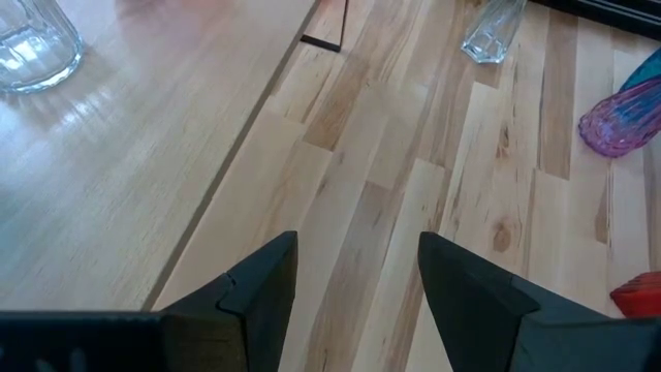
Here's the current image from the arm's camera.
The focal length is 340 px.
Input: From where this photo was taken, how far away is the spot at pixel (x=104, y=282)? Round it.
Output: 6 inches.
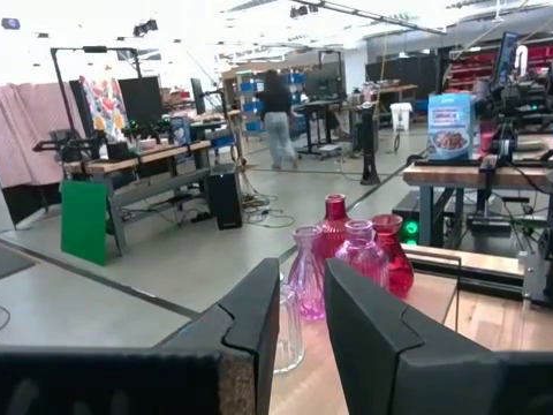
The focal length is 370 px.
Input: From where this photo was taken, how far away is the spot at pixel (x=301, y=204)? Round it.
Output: 170 inches.
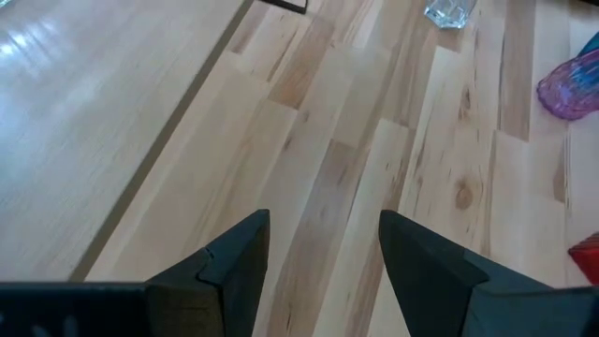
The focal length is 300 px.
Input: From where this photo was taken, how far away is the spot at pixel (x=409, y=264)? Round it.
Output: 3 inches.
